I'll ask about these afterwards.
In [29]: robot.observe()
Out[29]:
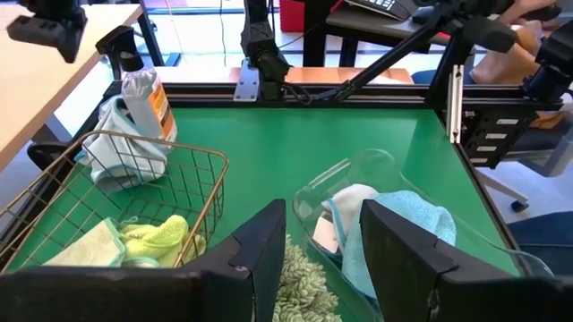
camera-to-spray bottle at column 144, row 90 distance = 45.0 centimetres
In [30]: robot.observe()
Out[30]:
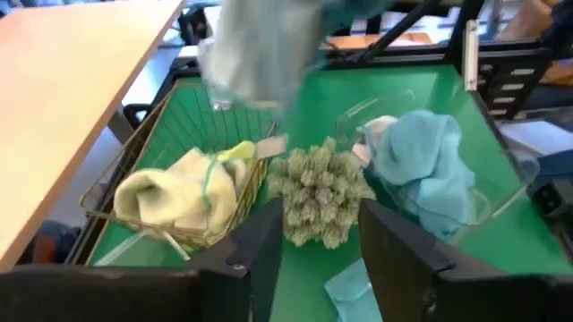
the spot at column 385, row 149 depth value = 44.2 centimetres
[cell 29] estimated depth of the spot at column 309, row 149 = 56.5 centimetres
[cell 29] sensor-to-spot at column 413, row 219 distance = 29.3 centimetres
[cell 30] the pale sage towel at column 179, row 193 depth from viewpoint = 34.7 centimetres
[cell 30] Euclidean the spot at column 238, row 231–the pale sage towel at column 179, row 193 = 29.5 centimetres
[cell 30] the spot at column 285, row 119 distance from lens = 64.7 centimetres
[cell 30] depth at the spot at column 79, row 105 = 70.7 centimetres
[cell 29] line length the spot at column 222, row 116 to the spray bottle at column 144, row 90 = 19.7 centimetres
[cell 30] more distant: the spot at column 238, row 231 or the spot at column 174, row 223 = the spot at column 174, row 223
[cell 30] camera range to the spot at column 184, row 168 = 49.7 centimetres
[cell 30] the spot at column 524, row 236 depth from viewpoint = 43.8 centimetres
